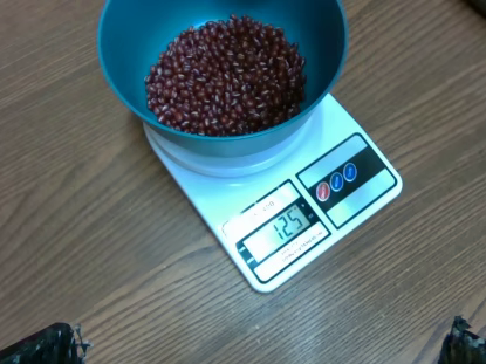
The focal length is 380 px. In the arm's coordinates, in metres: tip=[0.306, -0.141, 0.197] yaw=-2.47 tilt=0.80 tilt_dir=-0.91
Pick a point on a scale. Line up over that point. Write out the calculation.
Scale: pixel (281, 199)
Going straight down, the gripper lands at: (259, 347)
Error right in the picture ≈ 0.015 m
Error up in the picture ≈ 0.111 m
Picture right, in the arm's axes = (cos(yaw), sin(yaw)) = (cos(-2.47), sin(-2.47)) = (-0.783, -0.622)
Picture up, in the arm's axes = (-sin(yaw), cos(yaw)) = (0.622, -0.783)
Move = error right × picture right + error up × picture up = 0.015 × (-0.783, -0.622) + 0.111 × (0.622, -0.783) = (0.057, -0.096) m
Target = tip + move = (0.306, -0.141) + (0.057, -0.096) = (0.363, -0.237) m
Length of the move = √(0.057² + (-0.096)²) = 0.112 m
Already lined up (within 0.02 m)? 0.112 ≥ 0.02, so no
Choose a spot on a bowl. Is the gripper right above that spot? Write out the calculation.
Bowl: pixel (141, 25)
Going straight down, the gripper lands at: (259, 347)
Error right in the picture ≈ -0.094 m
Error up in the picture ≈ 0.229 m
Picture right, in the arm's axes = (cos(yaw), sin(yaw)) = (cos(-2.47), sin(-2.47)) = (-0.783, -0.622)
Picture up, in the arm's axes = (-sin(yaw), cos(yaw)) = (0.622, -0.783)
Move = error right × picture right + error up × picture up = -0.094 × (-0.783, -0.622) + 0.229 × (0.622, -0.783) = (0.216, -0.121) m
Target = tip + move = (0.306, -0.141) + (0.216, -0.121) = (0.522, -0.262) m
Length of the move = √(0.216² + (-0.121)²) = 0.248 m
Lined up (within 0.02 m)? 0.248 ≥ 0.02, so no
